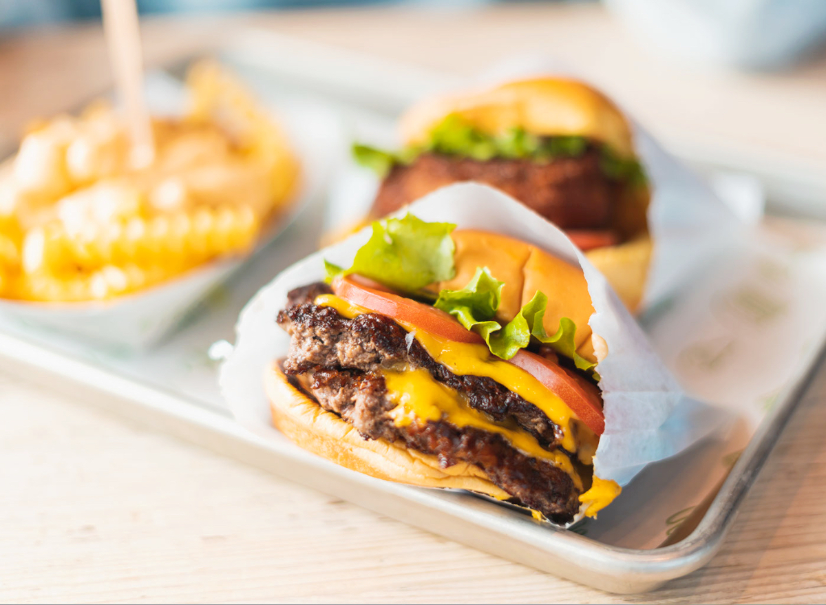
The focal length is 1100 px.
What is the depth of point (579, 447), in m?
0.293
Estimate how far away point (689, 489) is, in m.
0.325
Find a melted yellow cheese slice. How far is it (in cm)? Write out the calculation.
Pixel: (458, 414)
Opposite edges: (314, 301), (619, 488)
Size in the image = sqrt((619 - 314)^2 + (488 - 301)^2) = 358 px
Actual size ≈ 9.4 cm
Distance from the camera = focal length * actual size / size in the image = 1100 * 9.4 / 358 = 28.9 cm
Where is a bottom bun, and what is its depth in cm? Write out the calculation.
Pixel: (359, 448)
Opposite edges: (267, 395), (508, 497)
Size in the image = sqrt((508 - 267)^2 + (497 - 395)^2) = 262 px
Actual size ≈ 7.1 cm
Distance from the camera = focal length * actual size / size in the image = 1100 * 7.1 / 262 = 29.8 cm
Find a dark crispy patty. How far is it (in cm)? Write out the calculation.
Pixel: (367, 403)
Opposite edges: (280, 316), (577, 495)
Size in the image = sqrt((577 - 280)^2 + (495 - 316)^2) = 347 px
Actual size ≈ 9.1 cm
Distance from the camera = focal length * actual size / size in the image = 1100 * 9.1 / 347 = 28.8 cm
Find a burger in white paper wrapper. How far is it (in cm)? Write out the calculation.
Pixel: (460, 361)
Opposite edges: (241, 316), (712, 411)
Size in the image = sqrt((712 - 241)^2 + (411 - 316)^2) = 480 px
Actual size ≈ 13.0 cm
Distance from the camera = focal length * actual size / size in the image = 1100 * 13.0 / 480 = 29.8 cm
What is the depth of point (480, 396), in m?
0.287
